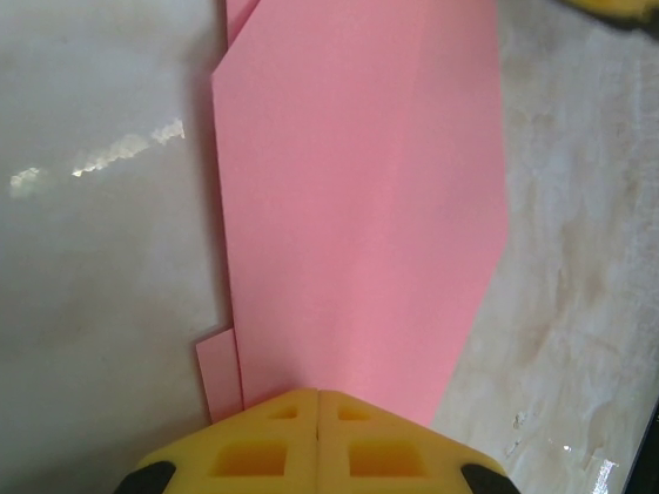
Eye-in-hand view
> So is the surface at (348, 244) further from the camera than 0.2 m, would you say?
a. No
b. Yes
a. No
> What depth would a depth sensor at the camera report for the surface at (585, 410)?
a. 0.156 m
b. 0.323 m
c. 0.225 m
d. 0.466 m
c. 0.225 m
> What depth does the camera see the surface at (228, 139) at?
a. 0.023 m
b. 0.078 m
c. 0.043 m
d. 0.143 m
b. 0.078 m
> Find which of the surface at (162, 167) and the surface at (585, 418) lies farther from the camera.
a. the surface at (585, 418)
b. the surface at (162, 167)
a. the surface at (585, 418)
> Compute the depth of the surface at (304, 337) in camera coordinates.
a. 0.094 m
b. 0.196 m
a. 0.094 m
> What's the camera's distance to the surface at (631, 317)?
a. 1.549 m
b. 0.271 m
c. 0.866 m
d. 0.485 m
b. 0.271 m
